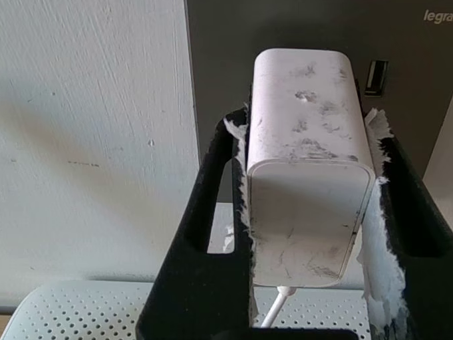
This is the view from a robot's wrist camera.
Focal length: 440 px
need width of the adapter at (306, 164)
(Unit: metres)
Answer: ~0.029 metres.
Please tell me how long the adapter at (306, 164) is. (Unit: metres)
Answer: ~0.069 metres.
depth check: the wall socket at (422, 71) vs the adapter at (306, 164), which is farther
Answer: The wall socket.
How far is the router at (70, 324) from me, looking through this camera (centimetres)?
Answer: ~21.4 centimetres.
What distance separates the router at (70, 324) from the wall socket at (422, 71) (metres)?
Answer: ~0.200 metres.
